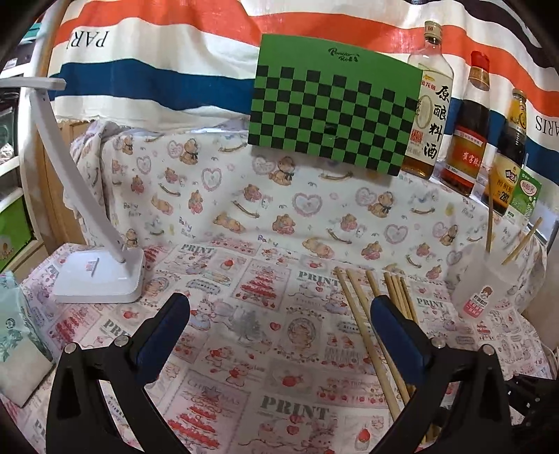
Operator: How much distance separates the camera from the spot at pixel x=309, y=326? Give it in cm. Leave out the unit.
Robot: 20.0
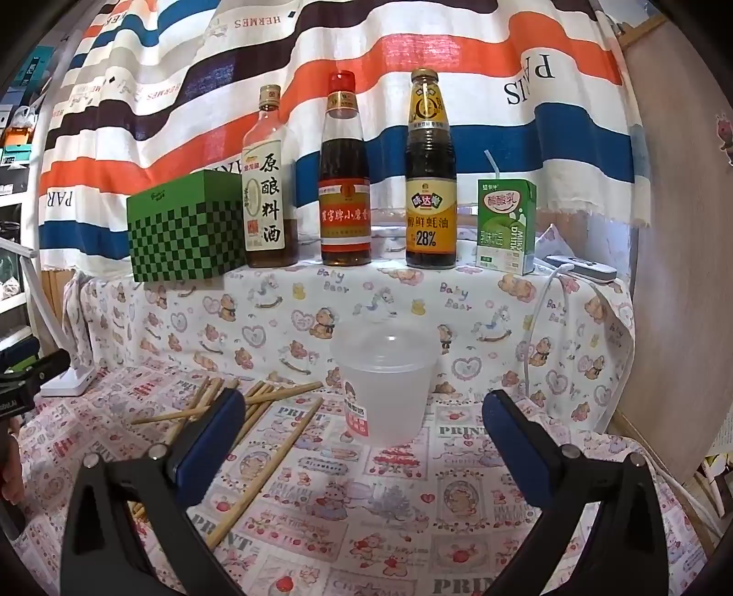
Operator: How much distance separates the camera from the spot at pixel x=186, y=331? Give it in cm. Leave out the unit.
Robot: 35.1
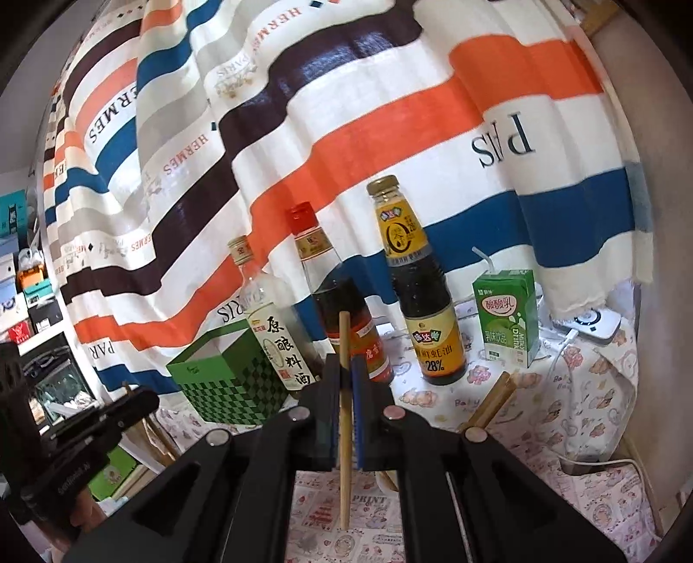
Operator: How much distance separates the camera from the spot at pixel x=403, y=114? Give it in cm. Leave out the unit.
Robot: 22.9
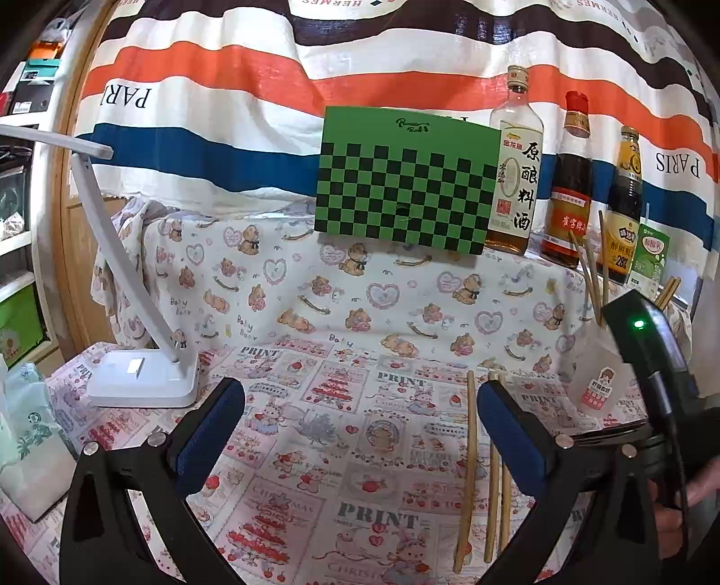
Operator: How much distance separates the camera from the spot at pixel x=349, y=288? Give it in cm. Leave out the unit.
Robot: 31.3
